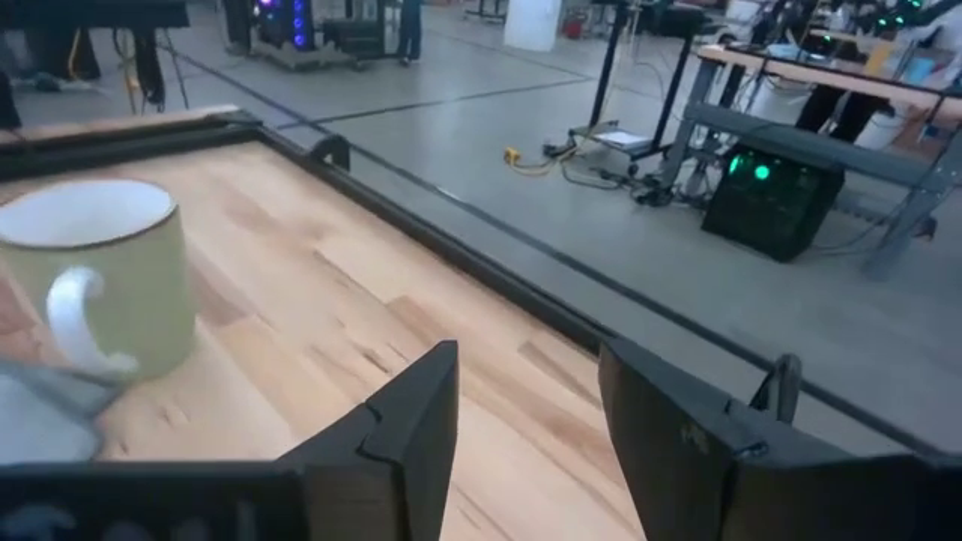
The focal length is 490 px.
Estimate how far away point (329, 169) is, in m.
0.65
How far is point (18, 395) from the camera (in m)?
0.31
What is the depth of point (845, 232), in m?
2.75
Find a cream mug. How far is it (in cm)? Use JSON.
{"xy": [111, 290], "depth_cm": 28.9}
